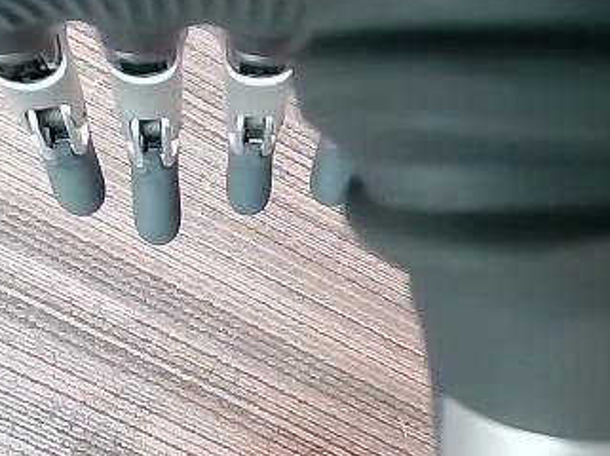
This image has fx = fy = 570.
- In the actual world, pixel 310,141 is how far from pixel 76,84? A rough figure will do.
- 45 cm
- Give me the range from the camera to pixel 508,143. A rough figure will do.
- 5 cm
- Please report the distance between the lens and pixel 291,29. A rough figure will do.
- 8 cm
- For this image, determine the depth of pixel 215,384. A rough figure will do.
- 45 cm
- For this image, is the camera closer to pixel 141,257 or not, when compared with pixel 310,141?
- Yes
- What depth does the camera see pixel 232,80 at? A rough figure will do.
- 14 cm
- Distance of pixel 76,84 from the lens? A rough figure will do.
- 14 cm
